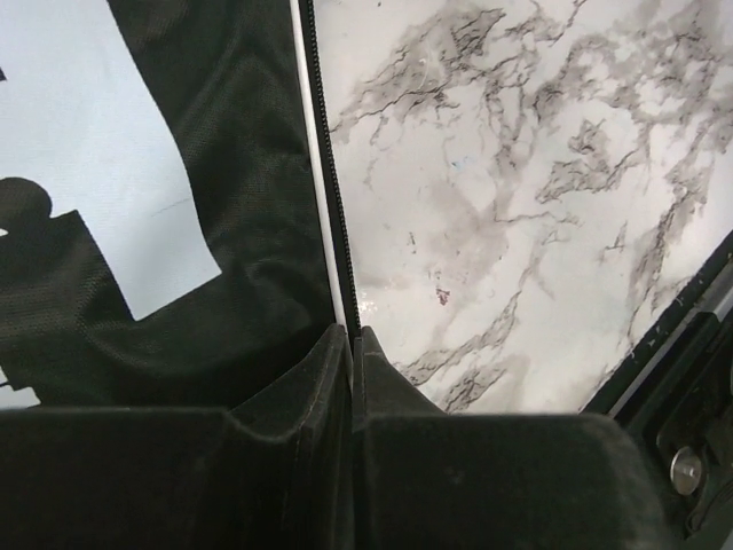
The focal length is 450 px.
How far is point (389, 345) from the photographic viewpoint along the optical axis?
0.201 meters

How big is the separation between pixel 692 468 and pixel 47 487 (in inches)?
13.88

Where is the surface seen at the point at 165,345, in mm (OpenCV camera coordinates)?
(-69, 22, 151)

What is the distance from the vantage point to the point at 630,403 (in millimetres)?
275

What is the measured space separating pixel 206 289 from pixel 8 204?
0.062 meters

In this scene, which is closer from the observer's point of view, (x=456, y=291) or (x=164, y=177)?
(x=164, y=177)

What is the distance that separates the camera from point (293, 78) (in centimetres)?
17.4

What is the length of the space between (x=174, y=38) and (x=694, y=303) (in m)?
0.340

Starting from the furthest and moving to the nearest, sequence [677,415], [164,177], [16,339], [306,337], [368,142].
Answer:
[677,415], [368,142], [306,337], [164,177], [16,339]

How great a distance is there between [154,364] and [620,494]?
0.149 m

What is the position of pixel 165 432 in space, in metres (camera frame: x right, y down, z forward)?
(-0.015, 0.011, 0.033)

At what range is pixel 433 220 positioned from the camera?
0.212 m

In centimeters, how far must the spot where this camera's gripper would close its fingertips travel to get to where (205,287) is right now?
5.5

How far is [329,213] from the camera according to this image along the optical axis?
0.596ft

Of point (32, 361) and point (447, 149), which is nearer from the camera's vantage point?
point (32, 361)

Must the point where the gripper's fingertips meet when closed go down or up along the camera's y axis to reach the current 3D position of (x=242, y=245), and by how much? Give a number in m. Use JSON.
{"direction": "up", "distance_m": 0.031}

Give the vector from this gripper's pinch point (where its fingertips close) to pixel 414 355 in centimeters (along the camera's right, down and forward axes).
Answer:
(2.7, 1.6, 5.7)

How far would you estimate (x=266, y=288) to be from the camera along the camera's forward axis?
0.548 ft

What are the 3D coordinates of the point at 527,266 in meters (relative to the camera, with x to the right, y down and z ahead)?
(0.083, -0.007, 0.237)

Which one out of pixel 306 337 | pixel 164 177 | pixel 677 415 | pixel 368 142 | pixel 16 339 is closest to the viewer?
pixel 16 339

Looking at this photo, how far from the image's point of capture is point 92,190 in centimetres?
14.2

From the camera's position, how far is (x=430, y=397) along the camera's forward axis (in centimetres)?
21.0

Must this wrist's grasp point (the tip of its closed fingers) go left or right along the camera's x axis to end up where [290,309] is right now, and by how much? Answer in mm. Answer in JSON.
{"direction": "left", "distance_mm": 24}

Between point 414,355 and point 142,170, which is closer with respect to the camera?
point 142,170

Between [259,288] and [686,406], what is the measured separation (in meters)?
0.279

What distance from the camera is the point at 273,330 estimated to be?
0.167 meters

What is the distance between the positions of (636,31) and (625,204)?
112mm
